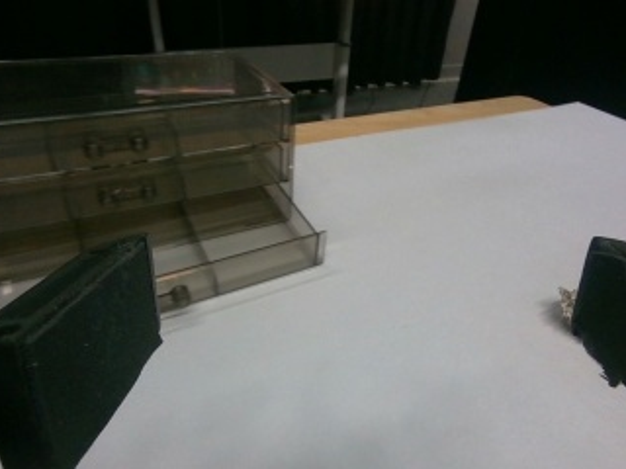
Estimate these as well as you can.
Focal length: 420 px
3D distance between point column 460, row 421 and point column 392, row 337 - 6.0 centimeters
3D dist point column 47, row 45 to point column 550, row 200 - 159.3 centimeters
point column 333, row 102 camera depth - 186.8 centimeters
